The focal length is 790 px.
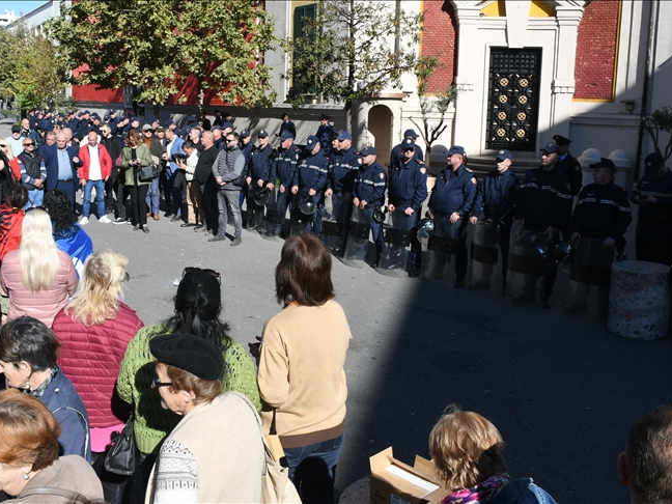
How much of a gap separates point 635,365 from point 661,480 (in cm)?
589

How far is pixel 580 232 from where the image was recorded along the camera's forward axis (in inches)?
377

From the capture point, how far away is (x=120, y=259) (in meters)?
4.85

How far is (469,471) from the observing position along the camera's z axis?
3.22 metres

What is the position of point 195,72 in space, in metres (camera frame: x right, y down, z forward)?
(-4.08, -5.23, 22.66)

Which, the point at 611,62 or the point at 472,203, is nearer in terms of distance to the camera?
the point at 472,203

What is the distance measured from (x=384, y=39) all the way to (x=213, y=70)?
591 centimetres

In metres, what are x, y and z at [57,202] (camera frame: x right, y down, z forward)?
(-2.57, -0.45, 7.12)

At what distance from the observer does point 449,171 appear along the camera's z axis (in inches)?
427

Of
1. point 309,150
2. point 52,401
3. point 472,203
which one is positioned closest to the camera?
point 52,401

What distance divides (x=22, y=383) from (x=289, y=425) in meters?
1.38

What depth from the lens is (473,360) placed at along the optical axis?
7.97 metres

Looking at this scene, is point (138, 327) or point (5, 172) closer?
point (138, 327)

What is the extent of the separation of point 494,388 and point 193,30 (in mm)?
17974

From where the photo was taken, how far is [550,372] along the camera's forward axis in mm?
7681

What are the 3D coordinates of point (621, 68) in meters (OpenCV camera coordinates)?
(7.54, -4.84, 21.22)

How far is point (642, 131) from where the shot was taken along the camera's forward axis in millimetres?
20788

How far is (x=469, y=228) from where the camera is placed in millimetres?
10944

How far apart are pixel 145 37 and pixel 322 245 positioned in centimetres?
1958

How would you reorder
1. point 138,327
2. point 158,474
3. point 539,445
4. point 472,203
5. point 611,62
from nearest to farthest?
point 158,474
point 138,327
point 539,445
point 472,203
point 611,62

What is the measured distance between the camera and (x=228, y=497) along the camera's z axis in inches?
111

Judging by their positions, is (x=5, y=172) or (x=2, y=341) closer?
(x=2, y=341)

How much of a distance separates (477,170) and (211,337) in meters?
18.8
